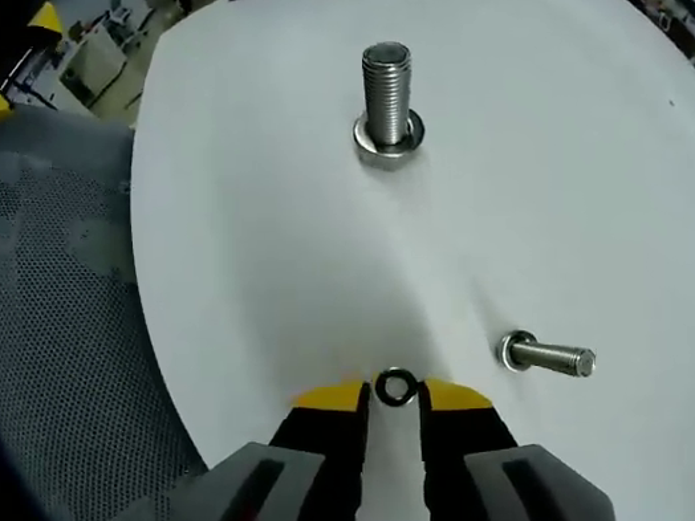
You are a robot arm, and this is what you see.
What is the depth value of pixel (552, 255)?

121mm.

Tell me how far into the scene pixel (305, 200) sits, measured from the camera.

146mm.

Checking: how far is pixel (586, 420) from my camera right now?

96mm.

From this vantage point, how far off is pixel (403, 290)?

129mm.

Estimate depth: pixel (280, 363).

130mm.

Camera distance of pixel (370, 145)?

132mm.

please estimate depth for pixel (391, 130)

120mm.

